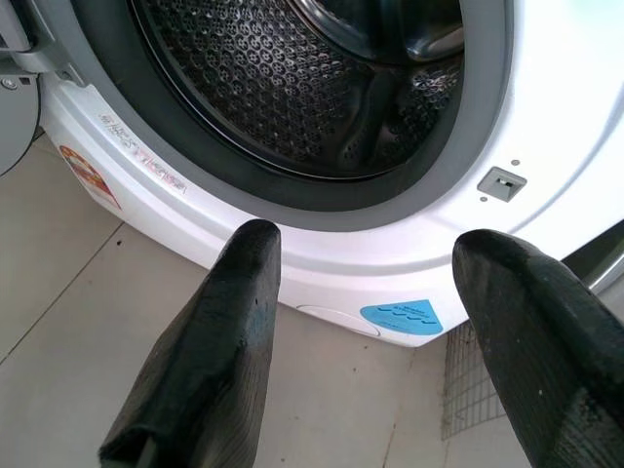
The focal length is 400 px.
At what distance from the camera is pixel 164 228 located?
1.779ft

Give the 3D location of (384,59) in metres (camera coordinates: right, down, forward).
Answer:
(0.128, -0.297, 0.692)

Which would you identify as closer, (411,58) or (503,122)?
(503,122)

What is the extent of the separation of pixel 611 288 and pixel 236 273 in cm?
40.9

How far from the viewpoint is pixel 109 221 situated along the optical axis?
2.232 feet

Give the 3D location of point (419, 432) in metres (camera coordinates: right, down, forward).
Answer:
(0.162, 0.306, 0.592)

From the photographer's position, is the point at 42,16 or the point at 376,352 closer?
the point at 42,16

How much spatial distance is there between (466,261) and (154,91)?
15.87 inches

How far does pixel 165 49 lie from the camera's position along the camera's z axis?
16.86 inches

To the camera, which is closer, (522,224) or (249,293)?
(249,293)

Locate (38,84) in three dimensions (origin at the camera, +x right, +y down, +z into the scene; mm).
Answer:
(-259, -137, 373)

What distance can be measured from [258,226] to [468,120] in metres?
0.20

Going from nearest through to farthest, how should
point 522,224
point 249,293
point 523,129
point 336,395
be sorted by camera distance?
point 249,293 < point 523,129 < point 522,224 < point 336,395

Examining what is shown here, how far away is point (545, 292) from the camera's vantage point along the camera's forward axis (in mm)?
65

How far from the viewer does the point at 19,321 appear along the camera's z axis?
59.1 cm

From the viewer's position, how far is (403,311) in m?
0.46

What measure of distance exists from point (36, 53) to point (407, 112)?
0.50m

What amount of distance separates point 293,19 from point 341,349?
558 mm

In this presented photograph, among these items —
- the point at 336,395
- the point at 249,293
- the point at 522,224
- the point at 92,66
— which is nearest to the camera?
the point at 249,293

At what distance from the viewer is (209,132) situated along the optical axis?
0.45 m

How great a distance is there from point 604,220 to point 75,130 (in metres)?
0.49

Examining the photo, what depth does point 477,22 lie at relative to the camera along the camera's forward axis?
8.08 inches

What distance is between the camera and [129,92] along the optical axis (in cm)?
38.0
